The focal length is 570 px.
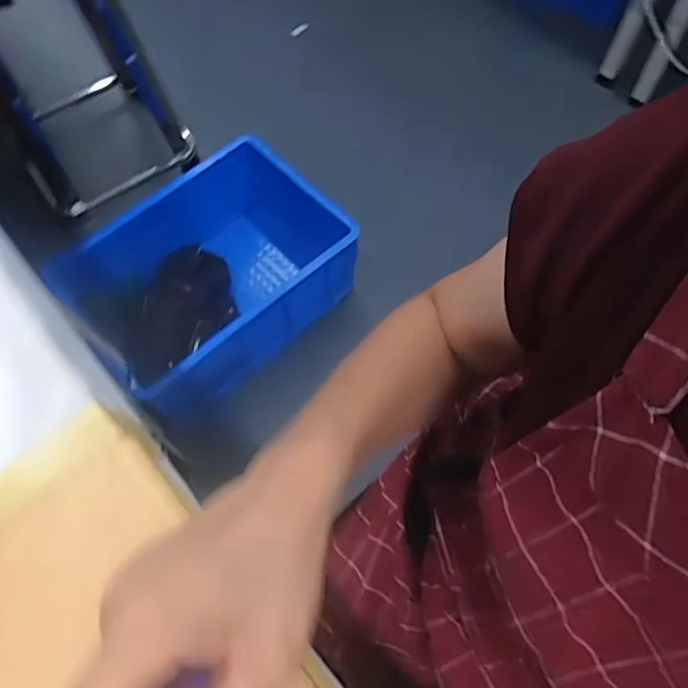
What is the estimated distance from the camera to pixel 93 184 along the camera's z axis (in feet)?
5.708

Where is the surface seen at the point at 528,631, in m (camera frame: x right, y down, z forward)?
(0.101, 0.158, 0.314)

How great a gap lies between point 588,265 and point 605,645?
180 millimetres

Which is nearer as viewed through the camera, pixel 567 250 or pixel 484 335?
pixel 567 250

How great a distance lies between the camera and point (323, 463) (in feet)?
0.868

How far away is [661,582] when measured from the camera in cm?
23.8

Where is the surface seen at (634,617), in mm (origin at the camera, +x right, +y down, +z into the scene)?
(130, 122, 255)

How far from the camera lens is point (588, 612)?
276 mm

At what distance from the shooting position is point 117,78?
143.9 centimetres

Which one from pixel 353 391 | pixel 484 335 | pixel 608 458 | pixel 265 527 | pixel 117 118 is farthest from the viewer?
pixel 117 118

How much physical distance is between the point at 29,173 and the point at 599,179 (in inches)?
49.06

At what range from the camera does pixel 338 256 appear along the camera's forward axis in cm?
108.5

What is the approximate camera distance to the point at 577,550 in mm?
275

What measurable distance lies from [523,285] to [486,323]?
0.052m

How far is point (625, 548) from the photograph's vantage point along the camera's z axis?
0.252m

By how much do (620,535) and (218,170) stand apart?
1.107 metres

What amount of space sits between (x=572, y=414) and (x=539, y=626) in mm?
125

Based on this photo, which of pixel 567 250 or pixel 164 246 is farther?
pixel 164 246

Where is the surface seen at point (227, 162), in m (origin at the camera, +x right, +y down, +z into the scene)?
(-0.243, -0.378, 1.190)

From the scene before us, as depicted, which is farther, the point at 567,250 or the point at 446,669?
the point at 446,669

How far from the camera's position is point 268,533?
223 millimetres

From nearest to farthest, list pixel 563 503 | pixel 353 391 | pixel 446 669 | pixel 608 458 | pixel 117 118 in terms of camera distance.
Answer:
1. pixel 608 458
2. pixel 563 503
3. pixel 353 391
4. pixel 446 669
5. pixel 117 118

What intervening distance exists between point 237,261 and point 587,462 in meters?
1.114
